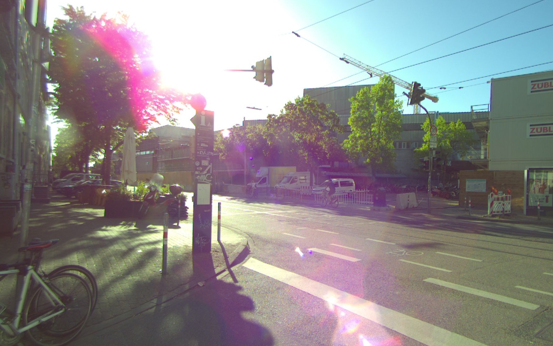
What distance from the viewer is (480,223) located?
1288 cm

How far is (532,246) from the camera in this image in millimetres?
8156

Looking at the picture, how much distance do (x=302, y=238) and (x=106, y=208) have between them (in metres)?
7.08

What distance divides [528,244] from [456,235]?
1642 millimetres

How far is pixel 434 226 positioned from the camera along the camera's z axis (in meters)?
11.5

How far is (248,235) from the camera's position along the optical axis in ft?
30.2

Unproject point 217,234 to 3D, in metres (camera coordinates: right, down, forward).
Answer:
(-1.55, 1.55, 8.26)

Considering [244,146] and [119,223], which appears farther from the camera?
[244,146]

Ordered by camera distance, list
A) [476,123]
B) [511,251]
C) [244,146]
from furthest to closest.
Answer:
[244,146]
[476,123]
[511,251]

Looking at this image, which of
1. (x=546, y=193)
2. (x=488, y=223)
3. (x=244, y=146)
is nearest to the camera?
(x=488, y=223)

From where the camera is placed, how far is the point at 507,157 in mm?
22657

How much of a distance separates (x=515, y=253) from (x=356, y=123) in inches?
1565

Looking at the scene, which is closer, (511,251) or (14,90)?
(511,251)

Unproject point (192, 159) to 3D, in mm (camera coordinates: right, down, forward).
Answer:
(-1675, -255, 6318)

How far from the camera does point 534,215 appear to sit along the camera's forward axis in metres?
15.4

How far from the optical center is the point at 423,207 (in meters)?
20.4

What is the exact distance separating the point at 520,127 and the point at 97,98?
92.1 feet

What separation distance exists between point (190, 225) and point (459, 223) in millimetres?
11112

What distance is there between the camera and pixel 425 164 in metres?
19.1

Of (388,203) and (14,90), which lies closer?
(14,90)

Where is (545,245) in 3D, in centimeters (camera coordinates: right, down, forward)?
(703, 182, 853)

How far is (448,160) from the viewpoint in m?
56.2

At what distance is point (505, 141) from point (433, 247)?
780 inches
